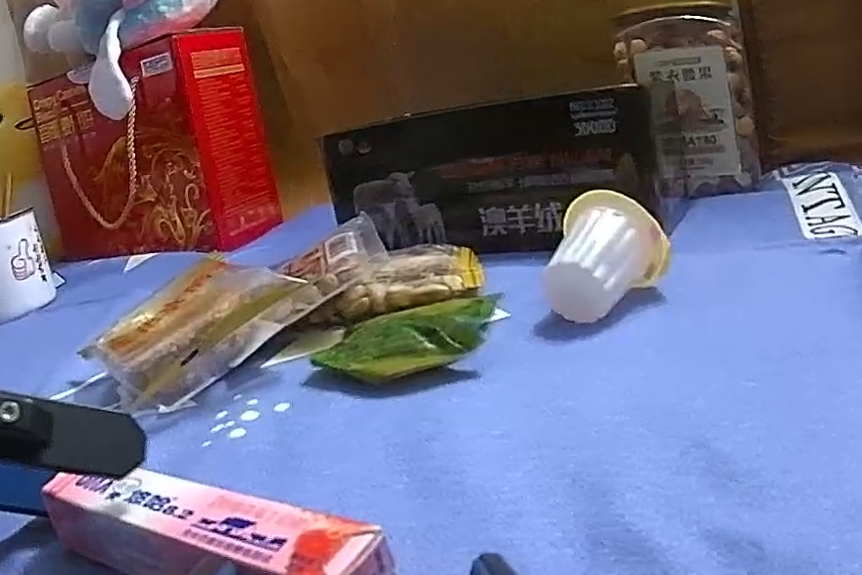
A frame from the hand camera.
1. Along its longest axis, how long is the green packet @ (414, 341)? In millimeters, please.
It measures roughly 71 mm.
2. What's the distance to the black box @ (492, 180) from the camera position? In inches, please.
I'd say 15.4 in.
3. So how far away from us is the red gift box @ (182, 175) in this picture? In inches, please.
Its depth is about 23.7 in.
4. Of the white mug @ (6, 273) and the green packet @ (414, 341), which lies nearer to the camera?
The green packet is nearer.
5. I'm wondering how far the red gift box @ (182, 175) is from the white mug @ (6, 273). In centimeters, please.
It's about 17.3 cm.
